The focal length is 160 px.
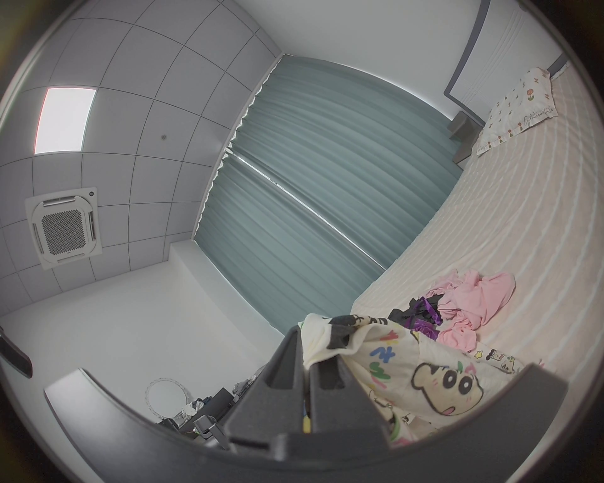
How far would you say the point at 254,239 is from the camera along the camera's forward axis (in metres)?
2.08

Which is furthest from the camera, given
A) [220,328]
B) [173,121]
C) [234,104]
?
[220,328]

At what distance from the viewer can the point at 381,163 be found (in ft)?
4.46

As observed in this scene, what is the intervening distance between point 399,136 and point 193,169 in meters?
2.48

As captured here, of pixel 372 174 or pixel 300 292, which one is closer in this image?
pixel 372 174

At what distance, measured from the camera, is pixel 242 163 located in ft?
6.44

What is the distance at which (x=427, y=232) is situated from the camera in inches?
37.88

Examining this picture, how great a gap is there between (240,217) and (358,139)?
1697mm

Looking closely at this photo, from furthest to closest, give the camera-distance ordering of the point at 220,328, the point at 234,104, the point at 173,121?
the point at 220,328 → the point at 234,104 → the point at 173,121

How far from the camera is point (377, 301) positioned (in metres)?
0.97

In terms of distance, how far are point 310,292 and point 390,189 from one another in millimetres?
1410

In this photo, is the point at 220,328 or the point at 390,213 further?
the point at 220,328

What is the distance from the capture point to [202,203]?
236.1cm

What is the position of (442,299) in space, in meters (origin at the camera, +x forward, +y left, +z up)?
(0.364, -0.405, -0.166)

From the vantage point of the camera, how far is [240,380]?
163.6 cm

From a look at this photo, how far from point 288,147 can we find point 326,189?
0.67 meters

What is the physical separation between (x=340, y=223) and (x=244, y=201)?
127.2 cm

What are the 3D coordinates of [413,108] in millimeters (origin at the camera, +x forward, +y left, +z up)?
(1113, -1104, 1325)

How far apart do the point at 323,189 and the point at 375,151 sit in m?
0.63

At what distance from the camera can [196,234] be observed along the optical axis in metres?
2.62

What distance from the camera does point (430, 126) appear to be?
3.595 feet

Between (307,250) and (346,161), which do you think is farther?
(307,250)

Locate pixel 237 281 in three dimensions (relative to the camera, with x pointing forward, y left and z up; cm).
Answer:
(236.1, 99.2, -59.8)
